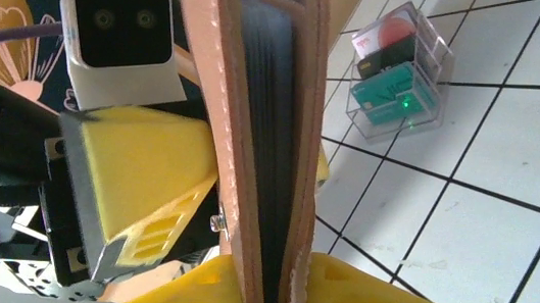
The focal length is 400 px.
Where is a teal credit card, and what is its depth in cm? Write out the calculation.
Position in the image: (397, 93)
Edges: (384, 72), (404, 118)
Apparent size = sqrt((404 - 384)**2 + (118 - 72)**2) = 50 px
Real size ~ 5.5 cm
Depth = focal length * real size / apparent size = 400 * 5.5 / 50 = 44.0 cm
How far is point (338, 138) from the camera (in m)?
0.563
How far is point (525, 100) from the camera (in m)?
0.339
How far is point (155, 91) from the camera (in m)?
0.187
